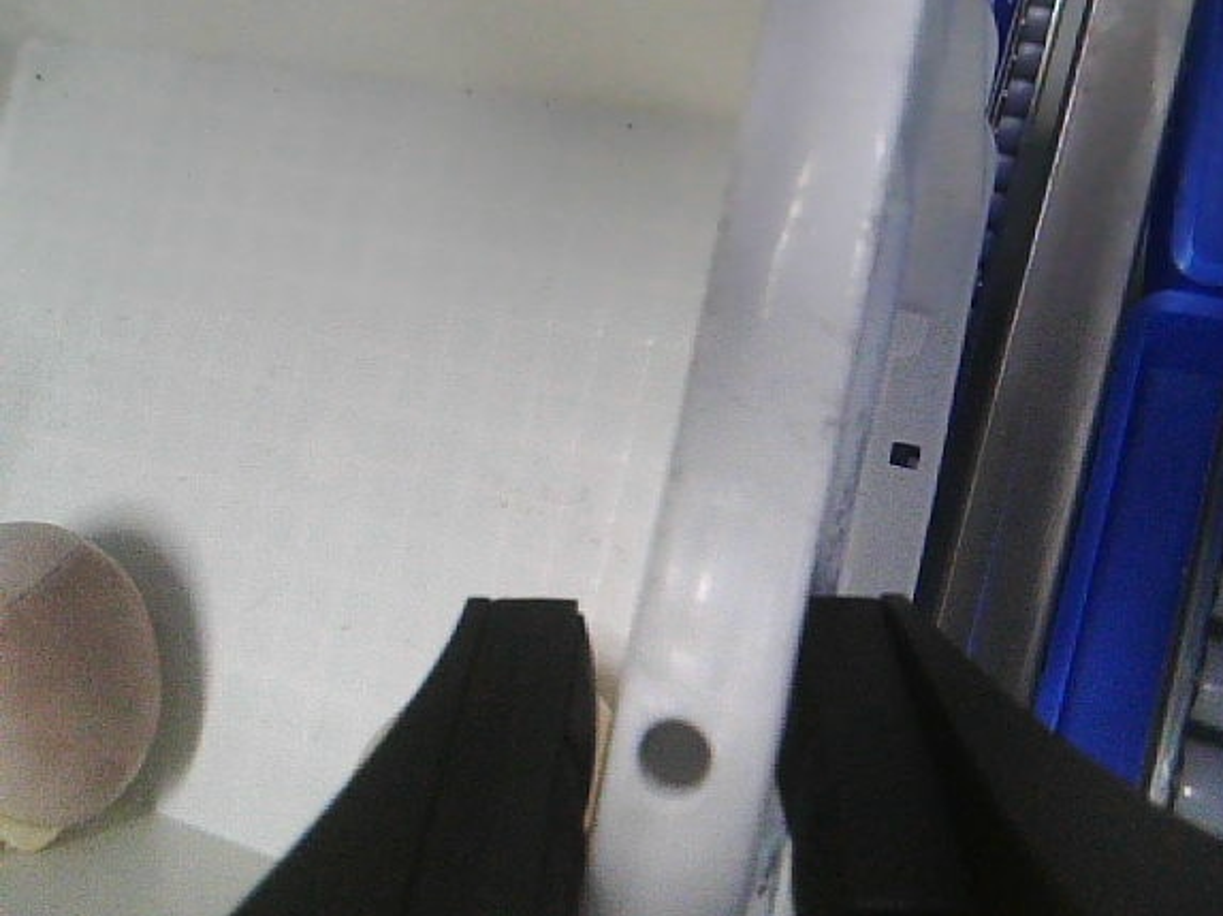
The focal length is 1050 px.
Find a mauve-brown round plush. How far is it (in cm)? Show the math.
Pixel: (77, 645)
Opposite edges: (80, 539), (80, 820)
Apparent size = 820 - 539 = 281 px
Physical size ~ 8.1 cm
Depth = focal length * physical size / apparent size = 1050 * 8.1 / 281 = 30.3 cm
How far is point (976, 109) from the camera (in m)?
0.22
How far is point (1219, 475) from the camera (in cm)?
38.6
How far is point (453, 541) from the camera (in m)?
0.33
